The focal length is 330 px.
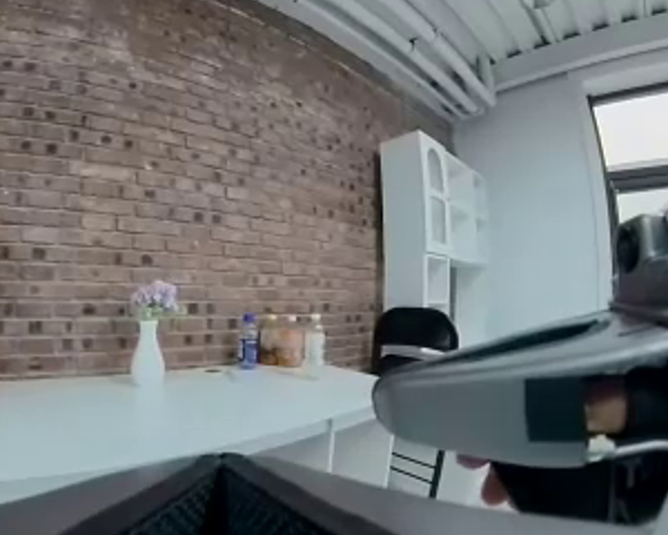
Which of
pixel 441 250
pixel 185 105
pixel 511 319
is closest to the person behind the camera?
pixel 185 105

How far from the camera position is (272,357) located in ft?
4.256

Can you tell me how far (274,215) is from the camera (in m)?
1.468

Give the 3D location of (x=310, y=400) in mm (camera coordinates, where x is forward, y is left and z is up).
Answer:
(909, 53, -369)

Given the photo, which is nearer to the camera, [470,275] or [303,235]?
[303,235]

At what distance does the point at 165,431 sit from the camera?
584mm

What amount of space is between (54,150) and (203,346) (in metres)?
0.886

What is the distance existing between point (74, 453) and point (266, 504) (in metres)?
0.589

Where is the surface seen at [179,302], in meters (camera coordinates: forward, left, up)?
(1.114, 0.549, -0.123)

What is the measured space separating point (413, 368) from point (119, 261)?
1.105 metres

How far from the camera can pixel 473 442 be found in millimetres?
110

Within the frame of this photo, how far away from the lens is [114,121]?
37.87 inches

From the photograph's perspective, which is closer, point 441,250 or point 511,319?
point 441,250

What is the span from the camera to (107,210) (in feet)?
3.068

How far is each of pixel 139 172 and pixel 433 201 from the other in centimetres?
151.0

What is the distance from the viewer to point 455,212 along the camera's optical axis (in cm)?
220.3

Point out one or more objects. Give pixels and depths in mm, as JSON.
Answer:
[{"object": "desk", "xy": [159, 422], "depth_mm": 622}]

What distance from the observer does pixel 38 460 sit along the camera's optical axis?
13.89 inches
